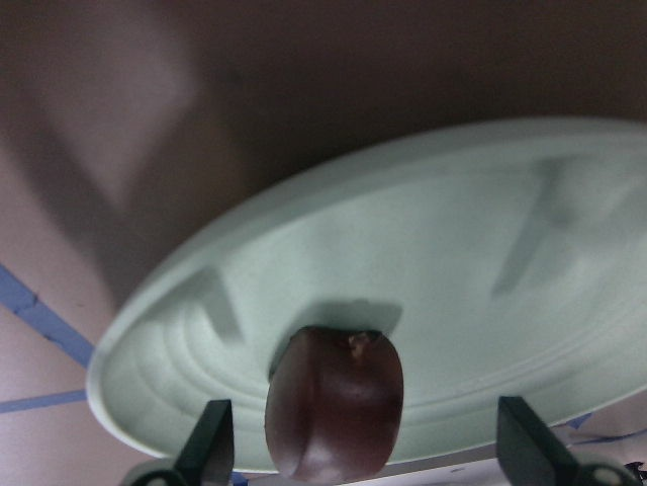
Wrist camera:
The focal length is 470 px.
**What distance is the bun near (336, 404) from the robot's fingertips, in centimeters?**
2.9 centimeters

